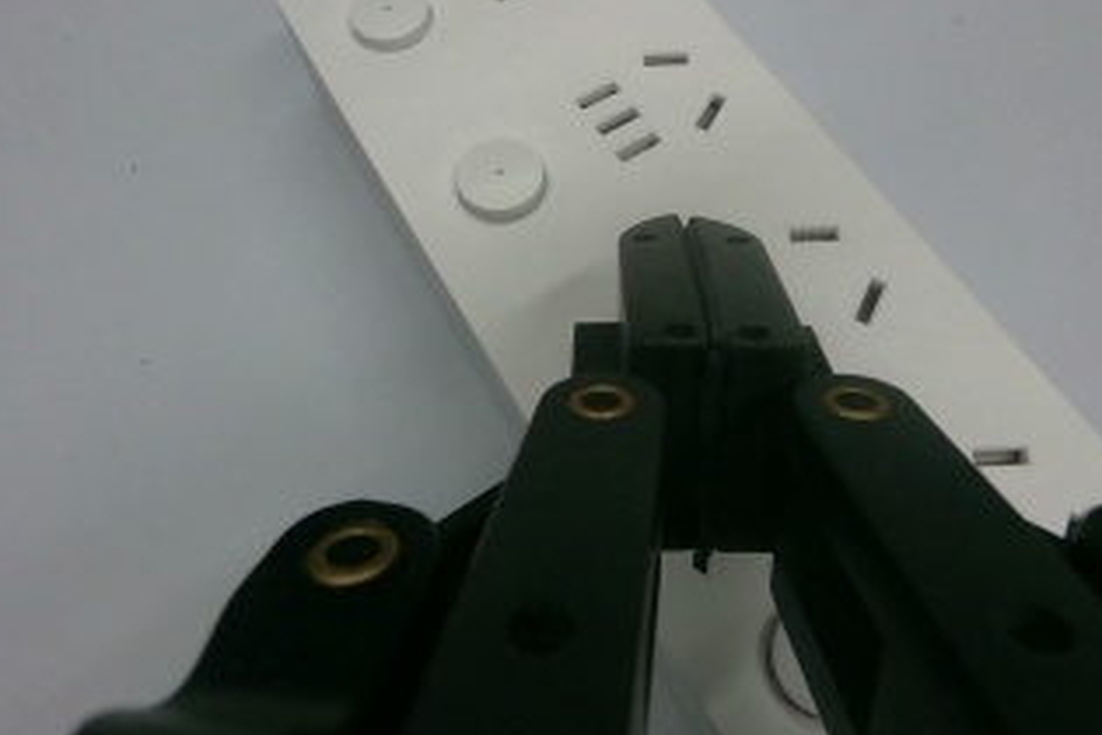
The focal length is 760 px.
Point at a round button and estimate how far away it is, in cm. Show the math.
Pixel: (390, 8)
Edges: (351, 17), (432, 17)
Size in the image = 432 - 351 = 81 px
True size ~ 1.4 cm
Distance from the camera = focal length * true size / size in the image = 760 * 1.4 / 81 = 13.1 cm
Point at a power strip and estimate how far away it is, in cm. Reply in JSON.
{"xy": [561, 103], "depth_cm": 12.9}
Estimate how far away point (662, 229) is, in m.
0.104
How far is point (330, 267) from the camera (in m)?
0.151
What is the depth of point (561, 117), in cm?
12.8
